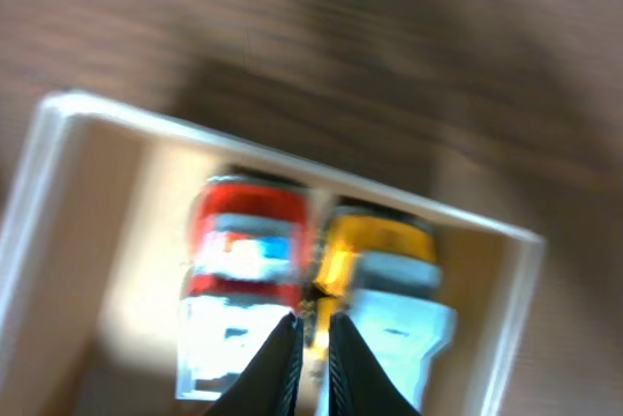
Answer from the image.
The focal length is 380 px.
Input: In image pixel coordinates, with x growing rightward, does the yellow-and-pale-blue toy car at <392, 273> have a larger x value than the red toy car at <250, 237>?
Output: yes
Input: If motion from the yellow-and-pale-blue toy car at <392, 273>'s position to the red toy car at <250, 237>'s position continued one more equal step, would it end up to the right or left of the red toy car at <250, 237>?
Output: left
